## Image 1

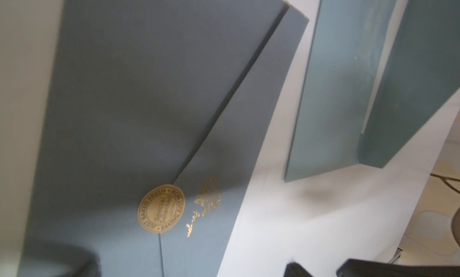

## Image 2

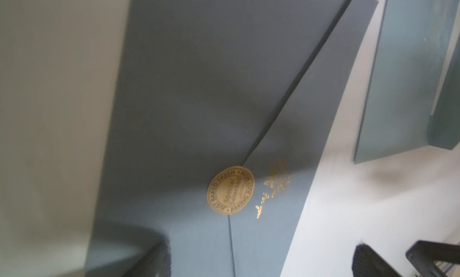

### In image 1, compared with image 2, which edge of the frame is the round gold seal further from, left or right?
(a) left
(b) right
b

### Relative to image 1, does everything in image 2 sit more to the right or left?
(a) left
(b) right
b

